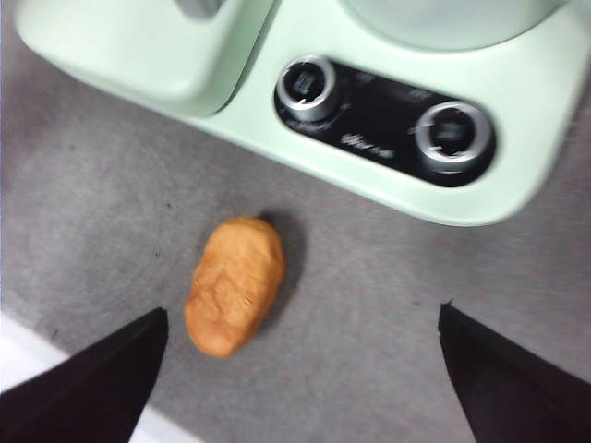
(1) Nearer to camera: pixel (417, 378), or pixel (555, 377)?
Solution: pixel (555, 377)
(2) Straight-line distance, the potato @ (235, 285) to pixel (555, 377)? Roughly is fine.
Solution: 0.20 metres
(3) What distance separates the potato @ (235, 285) from the camera? Roughly is fine.
Solution: 0.26 metres
(4) Depth of pixel (471, 338) from the viewer? Roughly is fine.
Solution: 0.10 metres
(5) Of pixel (319, 290) and pixel (542, 413), which sits deeper in the scene?
Solution: pixel (319, 290)
(6) Tell me if pixel (358, 386) is farther away than pixel (418, 74).
Solution: yes
(7) What is the distance between pixel (358, 386) and pixel (417, 378), measured point to point? Roughly is fine.
Solution: 0.04 metres
